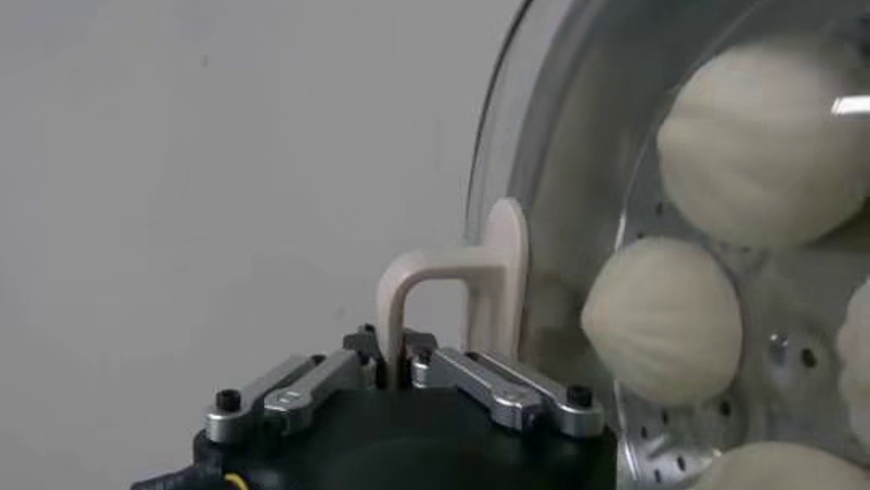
[request] the depth at the steamed baozi at column 662, row 321?
[reply] 232 mm.
[request] I'm about to grab the steamed baozi at column 662, row 321. How wide is it?
[reply] 70 mm.
